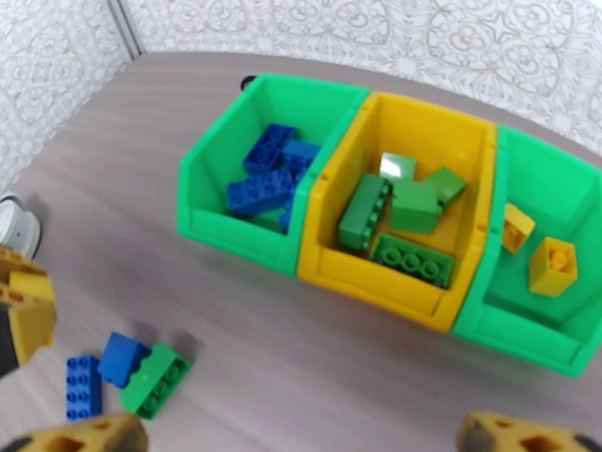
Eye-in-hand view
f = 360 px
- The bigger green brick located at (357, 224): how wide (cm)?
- 2.7 centimetres
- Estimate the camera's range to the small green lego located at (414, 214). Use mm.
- 284 millimetres
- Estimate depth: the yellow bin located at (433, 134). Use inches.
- 11.8 inches
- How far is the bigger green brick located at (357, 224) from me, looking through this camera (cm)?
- 27.7 centimetres
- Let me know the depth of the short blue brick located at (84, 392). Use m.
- 0.250 metres
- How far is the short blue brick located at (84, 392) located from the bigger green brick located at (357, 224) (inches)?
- 10.9 inches
